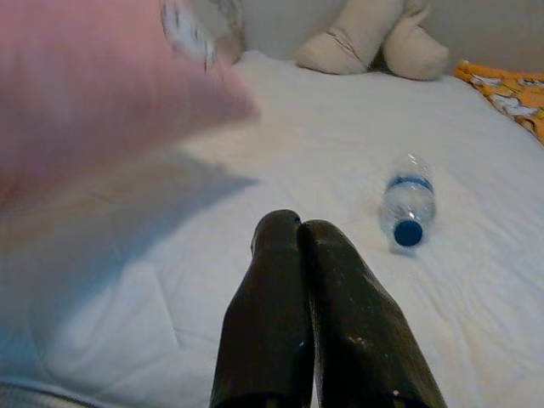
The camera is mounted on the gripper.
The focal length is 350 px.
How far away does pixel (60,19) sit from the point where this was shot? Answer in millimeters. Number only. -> 250
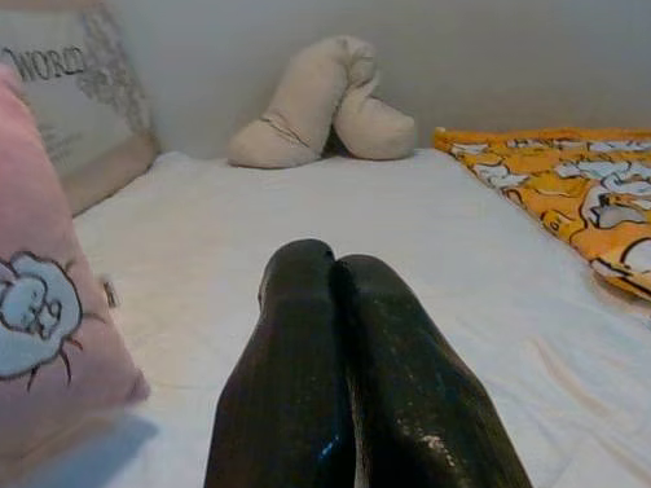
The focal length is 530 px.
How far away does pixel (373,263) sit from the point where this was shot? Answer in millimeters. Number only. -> 92
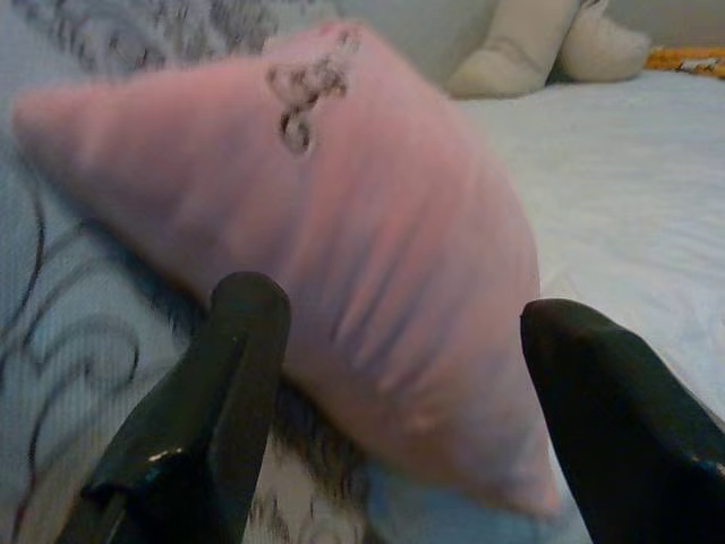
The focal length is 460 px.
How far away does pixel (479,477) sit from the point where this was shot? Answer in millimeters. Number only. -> 214
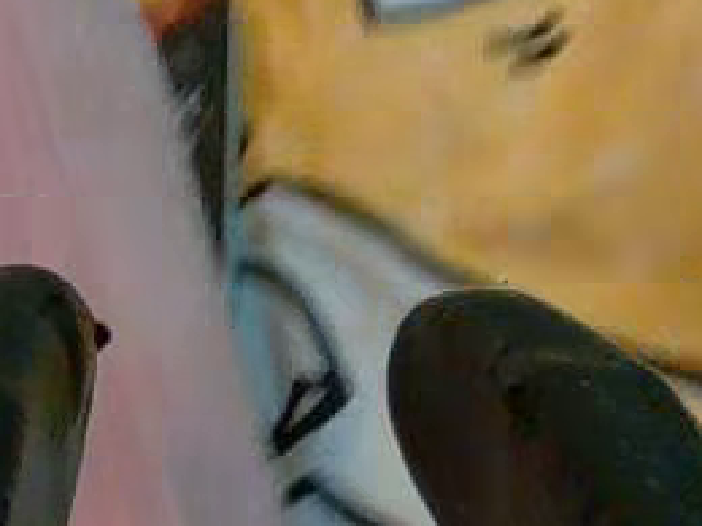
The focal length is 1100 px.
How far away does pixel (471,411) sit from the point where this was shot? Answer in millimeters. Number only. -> 89
